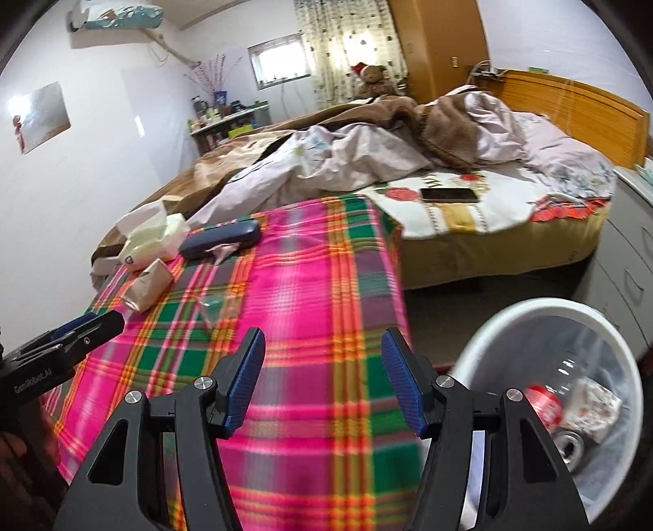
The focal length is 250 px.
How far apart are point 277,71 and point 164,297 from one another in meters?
2.661

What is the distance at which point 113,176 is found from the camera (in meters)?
1.159

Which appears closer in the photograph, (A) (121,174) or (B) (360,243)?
(B) (360,243)

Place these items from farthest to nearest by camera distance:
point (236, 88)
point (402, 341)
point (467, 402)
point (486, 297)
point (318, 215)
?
point (236, 88)
point (486, 297)
point (318, 215)
point (402, 341)
point (467, 402)

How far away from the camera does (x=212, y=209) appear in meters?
0.555

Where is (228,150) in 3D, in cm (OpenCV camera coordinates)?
(-53.0, -69.9, 127.3)

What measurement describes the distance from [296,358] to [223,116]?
8.685ft

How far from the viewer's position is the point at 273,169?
23.65 inches

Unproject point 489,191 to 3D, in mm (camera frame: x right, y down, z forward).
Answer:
(474, -222, 560)

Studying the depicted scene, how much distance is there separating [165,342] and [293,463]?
0.694 feet

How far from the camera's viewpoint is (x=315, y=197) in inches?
26.24

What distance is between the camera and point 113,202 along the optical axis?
46.57 inches

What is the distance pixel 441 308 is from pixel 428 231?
317 millimetres

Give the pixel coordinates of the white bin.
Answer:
(490, 327)

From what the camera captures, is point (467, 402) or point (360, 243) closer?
point (467, 402)

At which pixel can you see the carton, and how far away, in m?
(149, 284), 0.300 m

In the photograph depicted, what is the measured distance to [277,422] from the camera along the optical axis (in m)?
0.169

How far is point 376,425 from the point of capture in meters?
0.153

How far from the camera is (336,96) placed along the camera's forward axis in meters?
2.053
